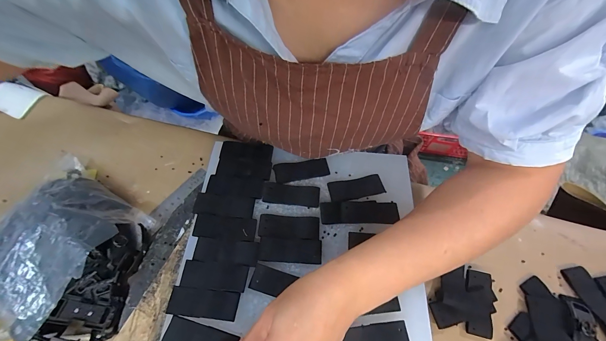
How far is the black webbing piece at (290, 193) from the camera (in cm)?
31.5
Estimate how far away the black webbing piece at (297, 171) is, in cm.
33.1
